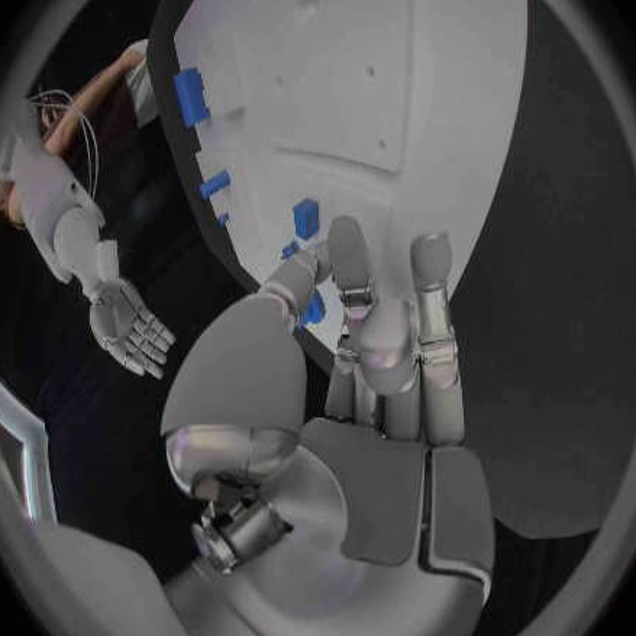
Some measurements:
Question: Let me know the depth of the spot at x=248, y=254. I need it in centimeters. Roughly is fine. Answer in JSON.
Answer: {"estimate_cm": 34}

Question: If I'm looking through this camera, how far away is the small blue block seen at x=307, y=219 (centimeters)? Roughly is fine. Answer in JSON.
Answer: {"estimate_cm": 14}

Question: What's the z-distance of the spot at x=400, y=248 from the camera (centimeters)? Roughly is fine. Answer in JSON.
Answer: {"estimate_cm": 12}

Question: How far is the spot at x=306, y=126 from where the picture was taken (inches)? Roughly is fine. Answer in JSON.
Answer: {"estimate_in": 4}

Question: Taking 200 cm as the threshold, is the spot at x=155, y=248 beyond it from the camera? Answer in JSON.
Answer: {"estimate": false}

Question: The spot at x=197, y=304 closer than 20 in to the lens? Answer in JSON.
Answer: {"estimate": false}

